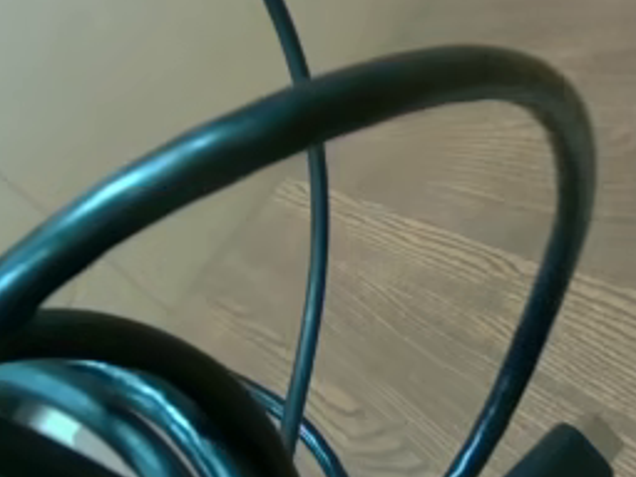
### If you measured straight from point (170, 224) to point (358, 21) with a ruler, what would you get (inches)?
14 inches

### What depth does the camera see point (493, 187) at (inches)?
27 inches

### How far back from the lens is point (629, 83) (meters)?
0.65 meters

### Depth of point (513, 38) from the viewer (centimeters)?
85 centimeters

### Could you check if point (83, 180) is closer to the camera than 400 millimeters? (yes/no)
no

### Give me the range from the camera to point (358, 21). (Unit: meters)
1.07 meters

